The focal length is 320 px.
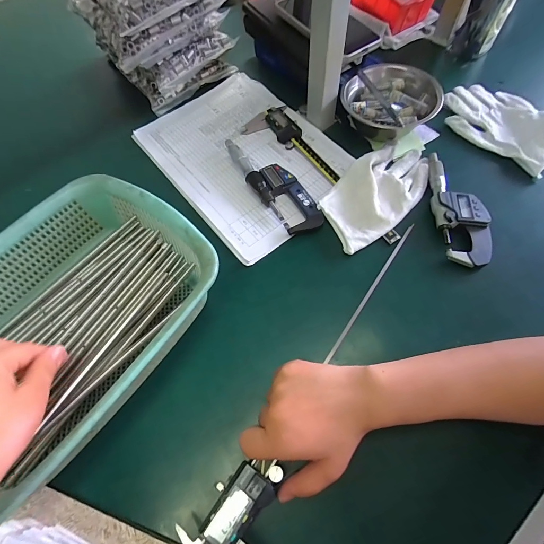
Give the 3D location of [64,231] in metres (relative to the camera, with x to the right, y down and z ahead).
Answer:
(-0.242, -0.047, 0.368)

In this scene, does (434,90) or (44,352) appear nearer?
(44,352)

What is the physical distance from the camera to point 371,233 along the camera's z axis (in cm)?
36.9

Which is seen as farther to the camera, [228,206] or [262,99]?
[262,99]

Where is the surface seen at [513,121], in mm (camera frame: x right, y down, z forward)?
(328, -205, 428)

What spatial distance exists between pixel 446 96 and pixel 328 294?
0.350 metres

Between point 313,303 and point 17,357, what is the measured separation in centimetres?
27.2

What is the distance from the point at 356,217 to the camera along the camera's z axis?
38.1 cm

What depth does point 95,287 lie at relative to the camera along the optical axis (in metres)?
0.344

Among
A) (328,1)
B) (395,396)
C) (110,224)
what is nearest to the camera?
(395,396)

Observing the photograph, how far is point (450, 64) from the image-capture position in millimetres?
515

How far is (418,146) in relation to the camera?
43.2 cm

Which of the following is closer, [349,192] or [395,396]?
[395,396]

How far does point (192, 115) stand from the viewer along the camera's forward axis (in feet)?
1.609

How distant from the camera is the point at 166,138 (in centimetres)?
47.1

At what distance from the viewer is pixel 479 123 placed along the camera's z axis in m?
0.434

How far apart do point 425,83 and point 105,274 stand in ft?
1.508

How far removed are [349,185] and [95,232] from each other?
323 mm

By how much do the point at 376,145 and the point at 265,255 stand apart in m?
0.227

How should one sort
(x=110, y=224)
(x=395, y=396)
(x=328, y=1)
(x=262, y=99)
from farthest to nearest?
(x=262, y=99) → (x=110, y=224) → (x=328, y=1) → (x=395, y=396)

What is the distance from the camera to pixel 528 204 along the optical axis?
1.213ft

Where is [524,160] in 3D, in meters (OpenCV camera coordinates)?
(0.315, -0.139, 0.394)

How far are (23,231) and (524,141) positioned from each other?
616mm
